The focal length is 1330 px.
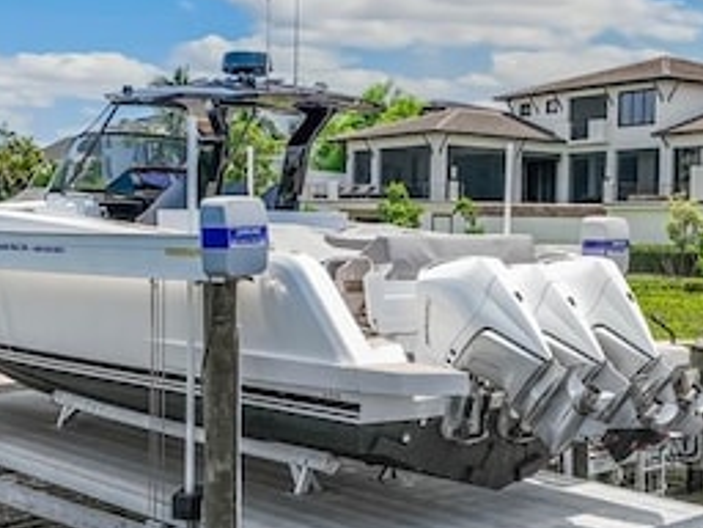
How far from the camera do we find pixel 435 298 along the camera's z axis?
324 inches

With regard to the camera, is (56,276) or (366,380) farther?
(56,276)

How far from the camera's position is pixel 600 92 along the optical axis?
52292 mm

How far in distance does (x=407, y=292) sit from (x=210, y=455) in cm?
175

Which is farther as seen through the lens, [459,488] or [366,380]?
[459,488]

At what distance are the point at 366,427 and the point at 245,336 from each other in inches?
47.7

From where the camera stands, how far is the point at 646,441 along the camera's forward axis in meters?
9.14

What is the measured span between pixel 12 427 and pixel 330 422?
4581 millimetres

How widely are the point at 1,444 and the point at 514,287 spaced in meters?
4.97

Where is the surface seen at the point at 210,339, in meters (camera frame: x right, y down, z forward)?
(-0.82, 0.44, 7.86)

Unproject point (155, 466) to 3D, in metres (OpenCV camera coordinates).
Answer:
(-1.40, 1.45, 9.62)

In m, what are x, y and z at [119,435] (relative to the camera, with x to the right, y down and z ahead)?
(-2.00, 1.49, 11.68)

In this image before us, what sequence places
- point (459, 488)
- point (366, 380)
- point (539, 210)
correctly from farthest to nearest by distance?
point (539, 210), point (459, 488), point (366, 380)

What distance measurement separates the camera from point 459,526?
28.2 ft

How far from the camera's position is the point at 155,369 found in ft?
31.3

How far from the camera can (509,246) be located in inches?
387

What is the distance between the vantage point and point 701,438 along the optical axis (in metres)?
12.7

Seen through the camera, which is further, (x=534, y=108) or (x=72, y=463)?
(x=534, y=108)

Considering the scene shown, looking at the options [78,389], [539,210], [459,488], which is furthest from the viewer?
[539,210]

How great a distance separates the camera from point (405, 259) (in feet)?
30.3

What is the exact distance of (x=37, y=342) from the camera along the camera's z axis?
450 inches

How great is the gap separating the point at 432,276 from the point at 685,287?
2929 centimetres

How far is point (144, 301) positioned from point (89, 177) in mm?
2460
